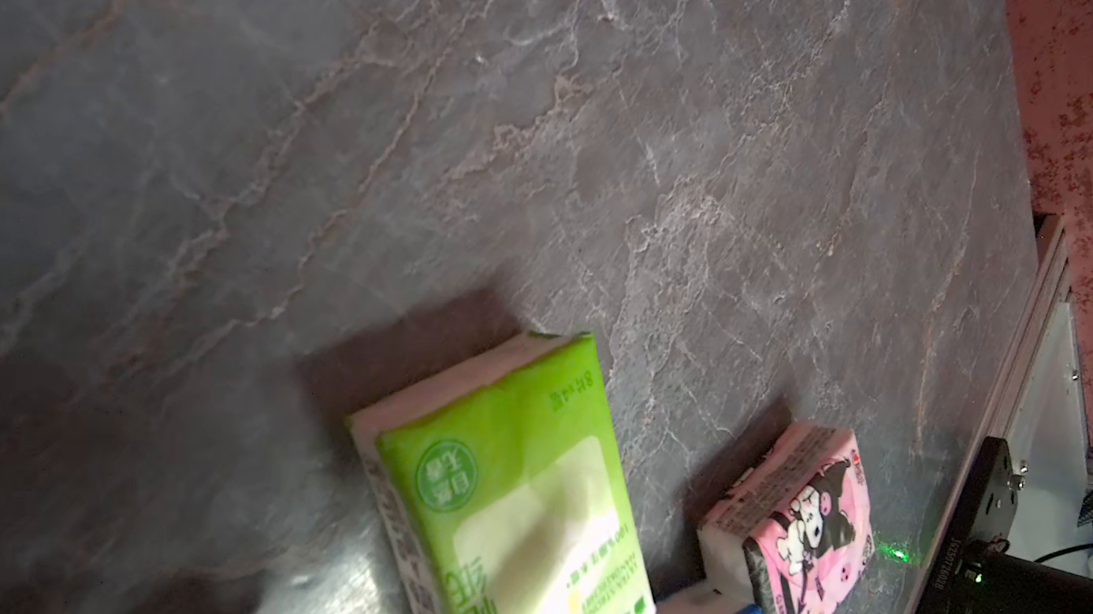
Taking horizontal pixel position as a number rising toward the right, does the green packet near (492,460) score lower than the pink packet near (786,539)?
yes
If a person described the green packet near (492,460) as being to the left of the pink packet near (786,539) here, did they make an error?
no
